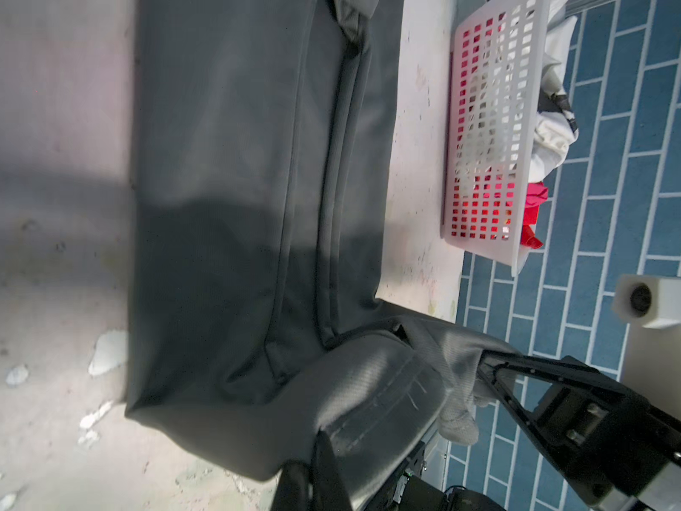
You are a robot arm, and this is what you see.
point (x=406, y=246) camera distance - 38.6 cm.
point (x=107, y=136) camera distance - 11.3 cm.
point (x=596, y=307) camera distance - 58.4 cm.
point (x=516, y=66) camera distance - 38.5 cm.
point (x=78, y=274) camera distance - 10.6 cm.
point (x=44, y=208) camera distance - 9.8 cm.
